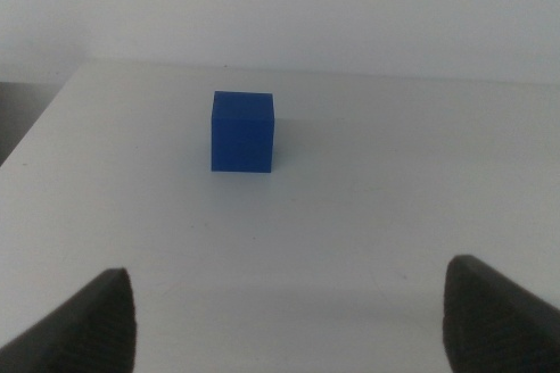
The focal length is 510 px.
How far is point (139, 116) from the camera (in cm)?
51.5
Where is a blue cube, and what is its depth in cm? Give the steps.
Location: (244, 115)
Edge pixels: (241, 170), (243, 92)
Size in pixels = sqrt((243 - 241)^2 + (170 - 92)^2) = 78 px
True size ≈ 6.9 cm
Depth = focal length * true size / size in pixels = 510 * 6.9 / 78 = 45.1 cm
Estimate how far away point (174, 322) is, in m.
0.300
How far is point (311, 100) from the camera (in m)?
0.572
